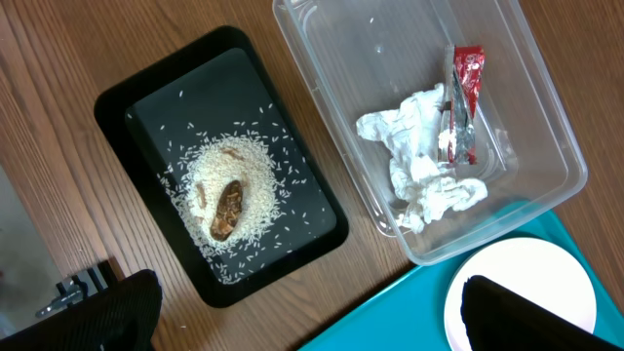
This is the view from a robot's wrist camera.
- Turning the photo upside down by spinning it 180 degrees, on which side would the white plate @ (525, 263) appear, right or left?
Options: left | right
- left
- Starting at the middle of the photo, does the path to the black tray @ (213, 71) head away from or towards the left border?
Options: towards | away from
- towards
